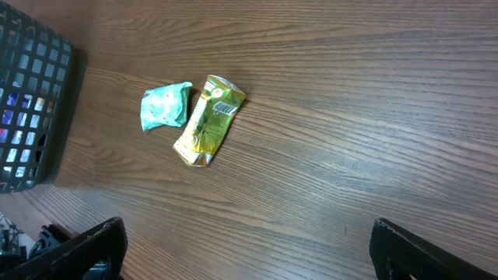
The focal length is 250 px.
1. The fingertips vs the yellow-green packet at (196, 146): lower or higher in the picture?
Lower
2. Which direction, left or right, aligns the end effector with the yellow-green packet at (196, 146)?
Left
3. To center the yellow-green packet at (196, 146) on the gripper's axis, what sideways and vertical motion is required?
Left: 7.5 centimetres, down: 9.1 centimetres
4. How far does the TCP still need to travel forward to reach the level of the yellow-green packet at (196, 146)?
About 25.6 centimetres
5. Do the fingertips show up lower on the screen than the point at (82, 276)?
No
